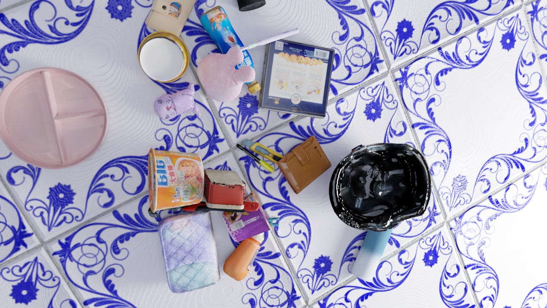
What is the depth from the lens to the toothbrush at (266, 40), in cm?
95.3
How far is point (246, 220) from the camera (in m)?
0.950
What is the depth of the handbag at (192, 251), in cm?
98.2
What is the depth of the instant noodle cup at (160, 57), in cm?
88.8
